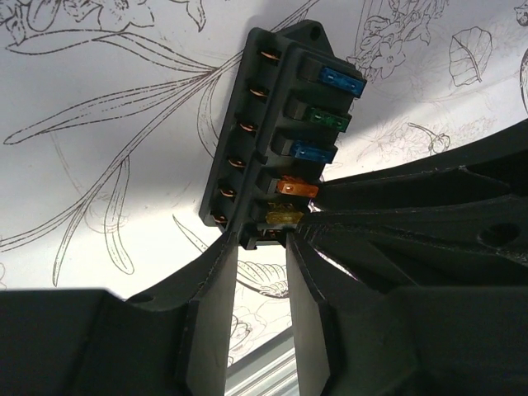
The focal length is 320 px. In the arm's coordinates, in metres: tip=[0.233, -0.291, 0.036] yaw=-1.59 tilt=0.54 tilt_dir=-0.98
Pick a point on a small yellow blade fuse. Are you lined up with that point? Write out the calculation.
Small yellow blade fuse: pixel (281, 214)
Spot straight below the gripper: (250, 238)
Gap right in the image ≈ 0.013 m
Gap up in the image ≈ 0.012 m
Image right, in the arm's axes = (cos(yaw), sin(yaw)) = (cos(-1.59), sin(-1.59)) = (-0.019, -1.000)
Image up, in the arm's axes = (-sin(yaw), cos(yaw)) = (1.000, -0.019)
Move = gap right × image right + gap up × image up = 0.013 × (-0.019, -1.000) + 0.012 × (1.000, -0.019) = (0.012, -0.013) m
Target = tip + move = (0.233, -0.291) + (0.012, -0.013) = (0.245, -0.304) m
Length of the move = √(0.012² + (-0.013)²) = 0.018 m
Lined up (within 0.02 m)? 0.018 < 0.02, so yes
